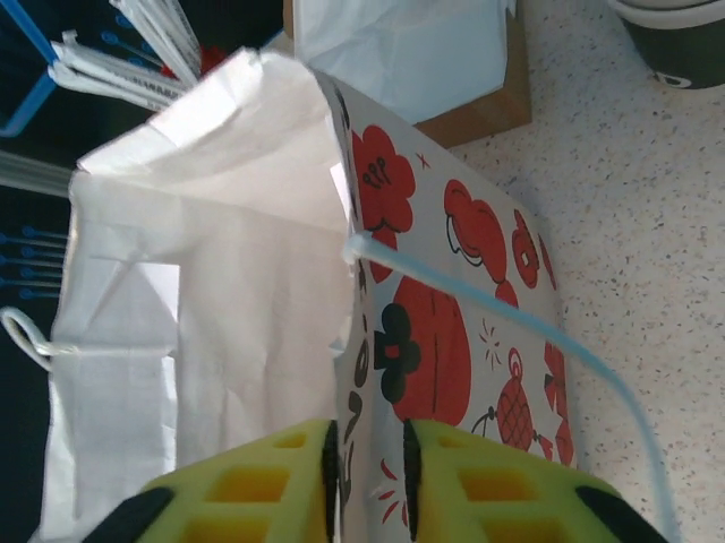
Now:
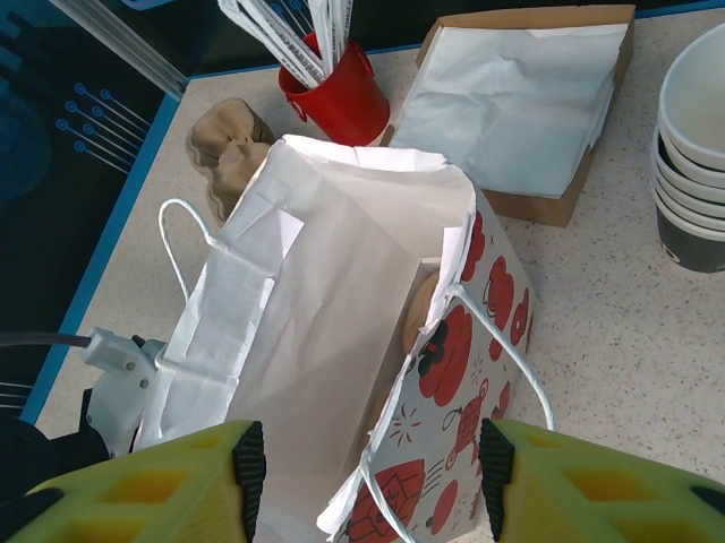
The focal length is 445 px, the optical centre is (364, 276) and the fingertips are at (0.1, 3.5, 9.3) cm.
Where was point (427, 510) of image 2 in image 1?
out of view
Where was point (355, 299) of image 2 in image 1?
[316, 324]
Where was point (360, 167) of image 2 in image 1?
[184, 150]
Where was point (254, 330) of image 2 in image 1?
[173, 434]
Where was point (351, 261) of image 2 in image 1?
[286, 283]
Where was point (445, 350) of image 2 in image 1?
[419, 344]
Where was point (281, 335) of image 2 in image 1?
[223, 418]
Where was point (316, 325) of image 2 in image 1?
[273, 380]
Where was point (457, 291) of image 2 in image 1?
[355, 249]
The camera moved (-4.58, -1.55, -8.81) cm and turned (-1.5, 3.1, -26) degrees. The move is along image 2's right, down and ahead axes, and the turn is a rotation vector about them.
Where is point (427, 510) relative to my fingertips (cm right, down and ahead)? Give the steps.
Match in image 1: out of view, so can't triangulate
Depth by eye ≈ 25.6 cm
Right of the camera ≈ 3.7 cm
Down from the camera ≈ 13.7 cm
From the fingertips = (right, down, depth) - fingertips = (3.7, 13.7, 25.6) - (0.1, 3.5, 9.3) = (3.6, 10.2, 16.3) cm
Between the fingers? no
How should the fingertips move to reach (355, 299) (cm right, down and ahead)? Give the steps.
Match in image 1: (316, 324)
Lens distortion: small
Corrected for the turn = (316, 324) rotated by (1.5, -3.1, 26) degrees = (279, 282)
Disparity in x = 279 - 355 = -76 px
Pixels from centre = 279 - 364 = -85 px
Depth = (focal length * move right - pixels from centre * move ahead) / disparity = (445 * (-4.58) - (-85) * (-8.81)) / (-76) = (-2038.1 - 748.85) / (-76) = -2786.95 / (-76) = 36.7 cm
Right of the camera = (x - centre x) * depth / focal length = (355 - 364) * 36.7 / 445 = -0.7 cm
Down from the camera = (y - centre y) * depth / focal length = (299 - 276) * 36.7 / 445 = 1.9 cm
From the fingertips = (right, down, depth) - fingertips = (-0.7, 1.9, 36.7) - (0.1, 3.5, 9.3) = (-0.8, -1.6, 27.4) cm
Between the fingers? no
